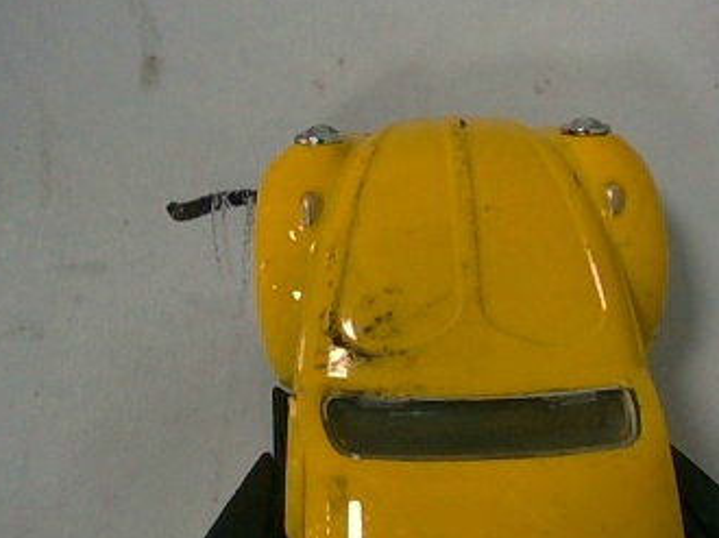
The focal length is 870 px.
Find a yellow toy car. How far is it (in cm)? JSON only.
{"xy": [460, 275], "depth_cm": 9.1}
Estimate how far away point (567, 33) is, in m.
0.133
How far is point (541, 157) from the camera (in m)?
0.097
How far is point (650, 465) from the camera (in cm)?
8.1
